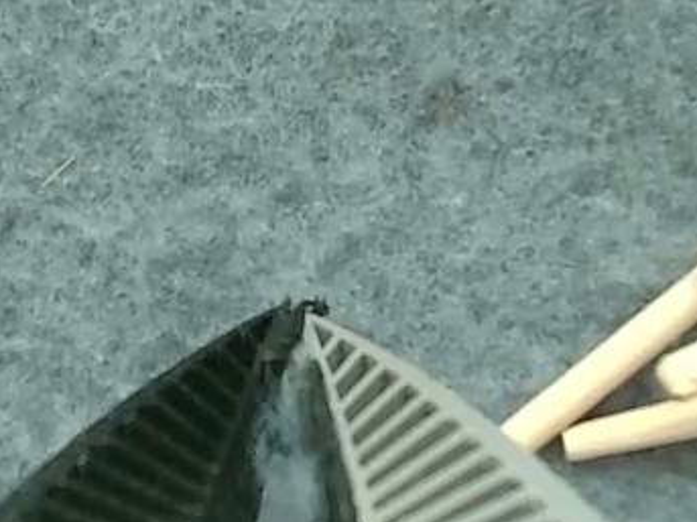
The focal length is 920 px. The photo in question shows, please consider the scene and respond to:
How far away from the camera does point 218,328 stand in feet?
0.44

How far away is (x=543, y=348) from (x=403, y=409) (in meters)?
0.03

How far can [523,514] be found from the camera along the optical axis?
0.09 m

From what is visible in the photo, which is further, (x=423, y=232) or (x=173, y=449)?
(x=423, y=232)

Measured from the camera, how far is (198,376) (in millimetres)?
112

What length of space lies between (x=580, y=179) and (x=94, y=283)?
0.07m

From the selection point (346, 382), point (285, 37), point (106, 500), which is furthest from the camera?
point (285, 37)

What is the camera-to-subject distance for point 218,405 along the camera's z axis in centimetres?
10.9

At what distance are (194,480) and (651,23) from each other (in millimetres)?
86

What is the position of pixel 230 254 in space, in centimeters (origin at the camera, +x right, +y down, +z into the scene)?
(-1.7, -0.1, 13.3)

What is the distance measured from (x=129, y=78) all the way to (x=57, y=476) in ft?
0.21

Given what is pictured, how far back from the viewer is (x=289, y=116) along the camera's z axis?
0.434 ft

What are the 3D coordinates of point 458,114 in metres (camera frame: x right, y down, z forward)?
(0.016, -0.021, 0.130)

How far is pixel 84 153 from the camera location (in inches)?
5.33

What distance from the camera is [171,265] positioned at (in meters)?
0.13

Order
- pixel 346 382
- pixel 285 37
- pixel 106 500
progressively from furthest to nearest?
pixel 285 37 → pixel 346 382 → pixel 106 500

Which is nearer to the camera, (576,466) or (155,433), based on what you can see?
(155,433)

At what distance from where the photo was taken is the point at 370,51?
131mm

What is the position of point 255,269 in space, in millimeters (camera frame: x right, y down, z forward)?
(-14, 1, 133)

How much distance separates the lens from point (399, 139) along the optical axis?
0.13 metres

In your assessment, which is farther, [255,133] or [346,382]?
[255,133]

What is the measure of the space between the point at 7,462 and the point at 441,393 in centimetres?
6.9

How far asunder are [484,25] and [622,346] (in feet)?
0.16
